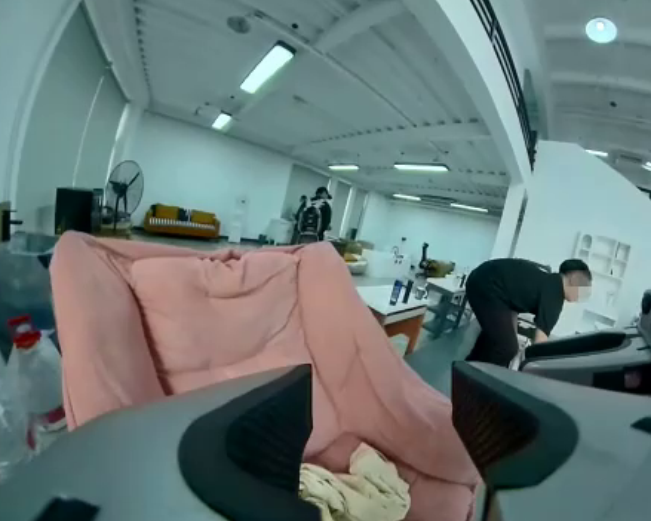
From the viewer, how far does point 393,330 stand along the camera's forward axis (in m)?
1.738

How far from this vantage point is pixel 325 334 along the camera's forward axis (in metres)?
0.582

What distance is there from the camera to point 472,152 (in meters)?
3.046

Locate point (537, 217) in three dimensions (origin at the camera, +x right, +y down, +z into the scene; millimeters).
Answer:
(4042, -860, 3062)

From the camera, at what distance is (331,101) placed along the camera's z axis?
9.931 ft

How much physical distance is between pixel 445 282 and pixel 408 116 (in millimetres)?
2466

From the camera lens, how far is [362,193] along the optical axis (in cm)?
648.7

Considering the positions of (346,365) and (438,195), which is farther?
(438,195)

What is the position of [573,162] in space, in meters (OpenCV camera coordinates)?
(4.676, -1.989, 2.456)

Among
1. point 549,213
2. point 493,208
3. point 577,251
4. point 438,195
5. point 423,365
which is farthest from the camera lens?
point 438,195

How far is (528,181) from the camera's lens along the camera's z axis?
119.19 inches

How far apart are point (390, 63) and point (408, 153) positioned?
2.663 m

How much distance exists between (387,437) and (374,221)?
6.650m

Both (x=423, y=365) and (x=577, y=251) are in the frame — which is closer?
(x=423, y=365)

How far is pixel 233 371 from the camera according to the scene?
0.454 meters

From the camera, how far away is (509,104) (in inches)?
63.77

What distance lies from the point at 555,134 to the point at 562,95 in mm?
1567

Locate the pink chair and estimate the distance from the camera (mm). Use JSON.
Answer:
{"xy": [203, 310], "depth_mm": 410}
